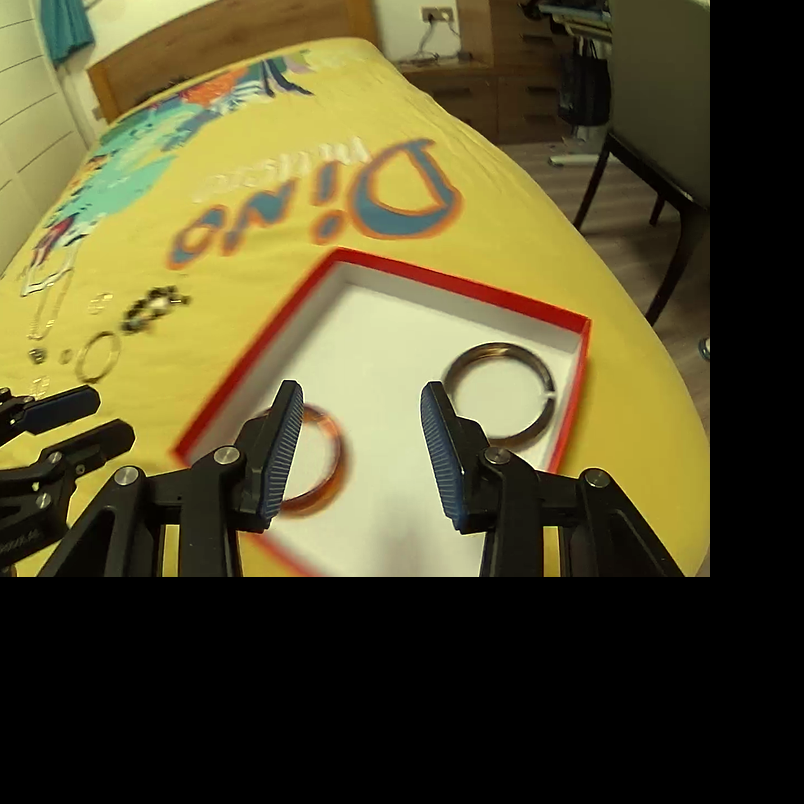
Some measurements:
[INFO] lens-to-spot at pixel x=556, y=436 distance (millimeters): 154
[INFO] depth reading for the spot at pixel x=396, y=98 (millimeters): 695
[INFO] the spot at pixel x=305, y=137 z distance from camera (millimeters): 578
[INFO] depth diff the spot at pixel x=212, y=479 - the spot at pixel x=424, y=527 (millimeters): -92
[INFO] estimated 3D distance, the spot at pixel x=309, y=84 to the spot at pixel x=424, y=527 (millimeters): 1141
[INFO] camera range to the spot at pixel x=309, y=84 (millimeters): 959
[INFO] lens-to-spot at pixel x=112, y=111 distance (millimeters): 1399
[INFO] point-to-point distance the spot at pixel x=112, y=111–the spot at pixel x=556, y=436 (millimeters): 2223
